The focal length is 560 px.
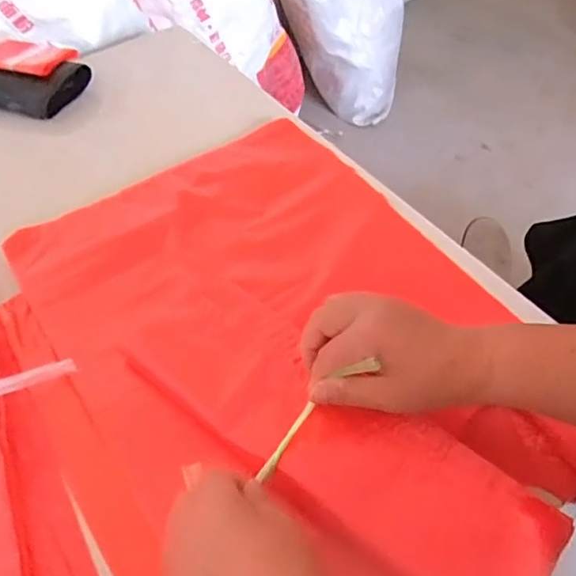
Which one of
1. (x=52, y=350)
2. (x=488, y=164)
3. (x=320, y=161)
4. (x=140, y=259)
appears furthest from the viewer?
(x=488, y=164)

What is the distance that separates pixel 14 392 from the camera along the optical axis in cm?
45.9

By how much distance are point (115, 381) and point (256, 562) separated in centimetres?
23.2

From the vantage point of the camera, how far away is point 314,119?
133.0 centimetres

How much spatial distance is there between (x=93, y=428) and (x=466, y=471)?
0.946 feet

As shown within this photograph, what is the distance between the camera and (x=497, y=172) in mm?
1295

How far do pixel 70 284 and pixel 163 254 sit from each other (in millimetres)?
89

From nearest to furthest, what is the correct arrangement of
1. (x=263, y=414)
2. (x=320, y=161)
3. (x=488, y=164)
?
1. (x=263, y=414)
2. (x=320, y=161)
3. (x=488, y=164)

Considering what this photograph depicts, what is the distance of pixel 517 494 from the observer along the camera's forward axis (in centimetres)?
38.2

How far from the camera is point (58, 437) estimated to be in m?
0.449

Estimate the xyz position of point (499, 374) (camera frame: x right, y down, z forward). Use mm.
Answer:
(140, 57, 367)

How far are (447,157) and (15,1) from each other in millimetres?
938

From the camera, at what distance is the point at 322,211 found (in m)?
0.607

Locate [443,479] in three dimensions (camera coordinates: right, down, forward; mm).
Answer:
(109, 133, 392)

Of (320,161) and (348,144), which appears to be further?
(348,144)

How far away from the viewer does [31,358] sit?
491mm

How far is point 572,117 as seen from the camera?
138.2 centimetres

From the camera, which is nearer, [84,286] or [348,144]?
[84,286]

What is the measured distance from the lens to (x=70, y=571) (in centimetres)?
39.0

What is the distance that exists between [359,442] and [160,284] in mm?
244

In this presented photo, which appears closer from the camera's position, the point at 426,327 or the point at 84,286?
the point at 426,327

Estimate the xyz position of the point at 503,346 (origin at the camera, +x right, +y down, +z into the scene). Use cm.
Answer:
(14.4, 3.8, 37.0)

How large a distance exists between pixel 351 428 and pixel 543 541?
14.3 cm
